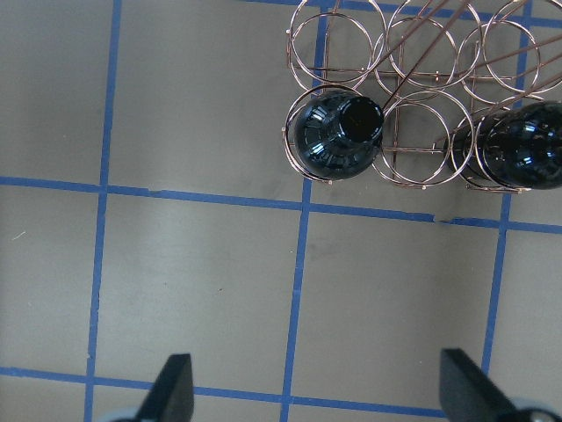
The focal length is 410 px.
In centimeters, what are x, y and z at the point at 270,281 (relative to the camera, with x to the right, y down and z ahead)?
(-2.0, 8.9, 49.3)

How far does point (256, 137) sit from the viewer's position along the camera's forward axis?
483 mm

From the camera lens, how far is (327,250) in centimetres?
48.9

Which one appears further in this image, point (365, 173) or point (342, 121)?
point (365, 173)

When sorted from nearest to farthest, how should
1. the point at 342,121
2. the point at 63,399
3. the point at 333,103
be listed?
the point at 342,121 → the point at 333,103 → the point at 63,399

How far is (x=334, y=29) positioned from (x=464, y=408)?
0.441 meters

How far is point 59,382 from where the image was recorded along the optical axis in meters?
0.506

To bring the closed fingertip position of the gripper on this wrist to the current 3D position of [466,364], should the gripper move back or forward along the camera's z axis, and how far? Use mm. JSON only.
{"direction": "back", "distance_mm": 29}

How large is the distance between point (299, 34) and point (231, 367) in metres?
0.410

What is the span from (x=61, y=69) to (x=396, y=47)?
1.294 ft

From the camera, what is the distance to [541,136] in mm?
310

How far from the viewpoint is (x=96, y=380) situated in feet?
1.655

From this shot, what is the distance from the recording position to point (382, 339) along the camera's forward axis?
0.494m

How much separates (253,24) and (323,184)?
0.205 meters

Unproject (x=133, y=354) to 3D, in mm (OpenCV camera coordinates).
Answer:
(-190, 181, 502)

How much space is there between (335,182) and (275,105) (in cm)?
11.6

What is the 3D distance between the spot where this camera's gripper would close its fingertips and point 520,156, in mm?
260

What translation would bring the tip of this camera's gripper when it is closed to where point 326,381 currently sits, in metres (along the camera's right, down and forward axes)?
(0.038, 0.152, 0.339)

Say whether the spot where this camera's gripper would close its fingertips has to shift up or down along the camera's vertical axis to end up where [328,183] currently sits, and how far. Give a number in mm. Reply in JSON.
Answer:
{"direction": "up", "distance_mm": 90}

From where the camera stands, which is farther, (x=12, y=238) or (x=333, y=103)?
(x=12, y=238)

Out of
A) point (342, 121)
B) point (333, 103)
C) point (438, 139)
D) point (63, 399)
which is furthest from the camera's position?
point (63, 399)

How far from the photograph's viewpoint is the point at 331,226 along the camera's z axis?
0.488m

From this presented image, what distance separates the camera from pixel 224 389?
502mm

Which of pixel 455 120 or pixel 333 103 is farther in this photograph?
pixel 455 120

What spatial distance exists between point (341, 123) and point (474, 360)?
1.326ft

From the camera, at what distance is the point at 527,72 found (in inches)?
18.44

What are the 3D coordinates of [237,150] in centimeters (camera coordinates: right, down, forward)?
(-5.8, -6.9, 48.4)
